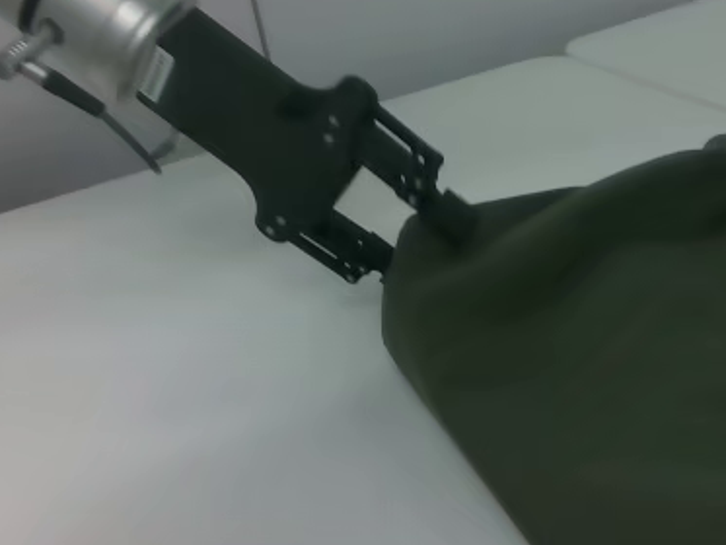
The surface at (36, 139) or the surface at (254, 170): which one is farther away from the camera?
I'd go with the surface at (36, 139).
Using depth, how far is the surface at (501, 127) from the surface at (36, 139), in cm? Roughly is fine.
32 cm or so.
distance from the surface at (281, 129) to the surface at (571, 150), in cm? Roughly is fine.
Estimated: 24 cm.
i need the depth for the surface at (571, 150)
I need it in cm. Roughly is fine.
Around 69 cm.
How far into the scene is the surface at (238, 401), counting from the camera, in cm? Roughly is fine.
The camera is 51 cm from the surface at (238, 401).
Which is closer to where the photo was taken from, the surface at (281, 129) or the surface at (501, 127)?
The surface at (281, 129), I think.
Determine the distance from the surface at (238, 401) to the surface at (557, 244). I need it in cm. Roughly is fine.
I get 15 cm.
